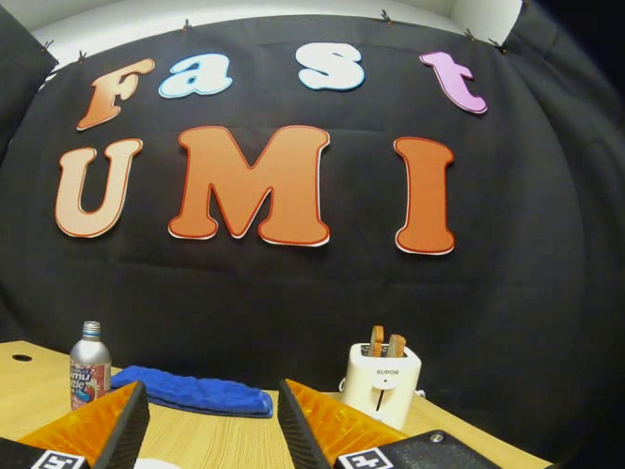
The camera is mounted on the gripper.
Please tell me the depth of the surface at (348, 327) as seen from the camera. I need it in mm. Leave out the unit.
653
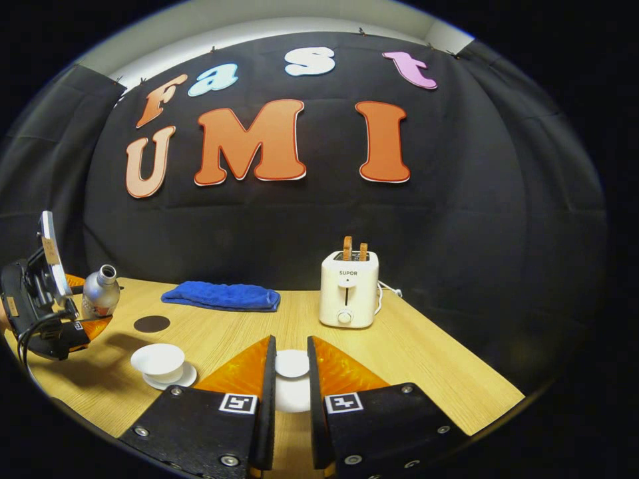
Please tell me the depth of the surface at (379, 189) as seen from the camera. I need it in mm. Leave out the unit.
593
